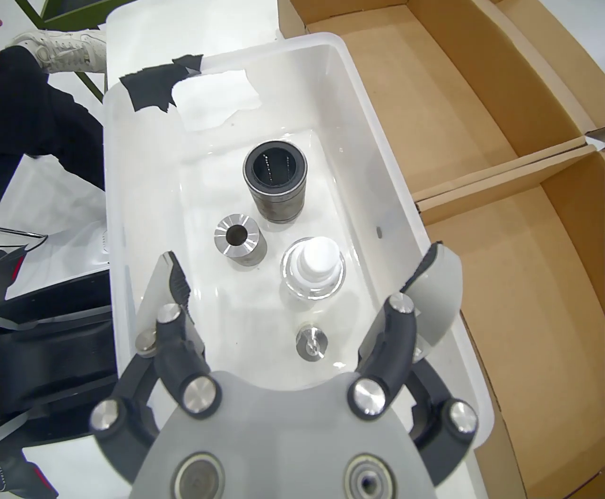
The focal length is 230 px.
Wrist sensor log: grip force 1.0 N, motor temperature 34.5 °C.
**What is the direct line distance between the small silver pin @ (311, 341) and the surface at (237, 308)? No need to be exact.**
0.09 m.

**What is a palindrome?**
A palindrome is a word or phrase that reads the same forwards and backwards, such as "level".

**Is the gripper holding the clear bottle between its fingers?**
No, the gripper's fingers are open and the bottle is standing in the bin.

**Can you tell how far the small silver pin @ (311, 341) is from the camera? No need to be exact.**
0.17 m.

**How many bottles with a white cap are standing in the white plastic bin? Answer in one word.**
One

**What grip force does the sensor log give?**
1.0 N

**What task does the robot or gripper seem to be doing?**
It seems to be getting ready to pick items out of a white plastic bin, perhaps to sort them into the cardboard boxes.

